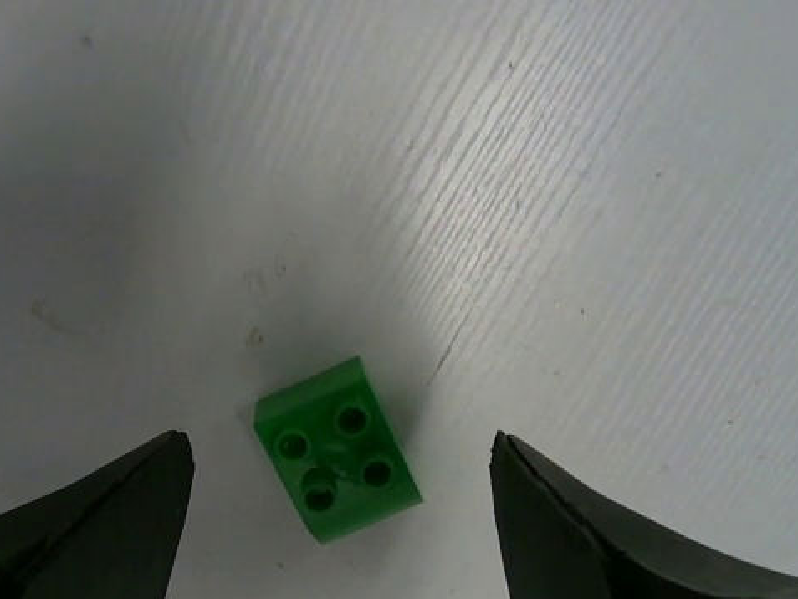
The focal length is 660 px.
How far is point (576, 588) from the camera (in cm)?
8.9
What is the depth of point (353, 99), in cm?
16.2
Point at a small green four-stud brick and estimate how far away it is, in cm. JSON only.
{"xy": [338, 471], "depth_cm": 16.9}
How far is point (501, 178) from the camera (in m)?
0.171
